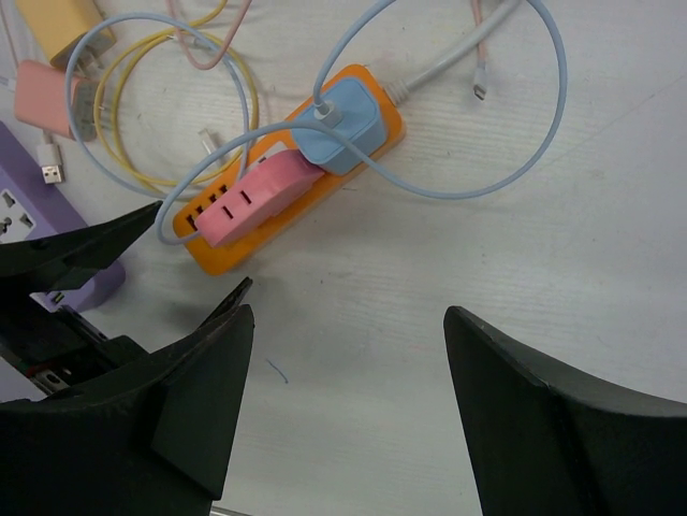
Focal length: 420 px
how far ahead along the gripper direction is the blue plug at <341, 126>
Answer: ~10.1 cm
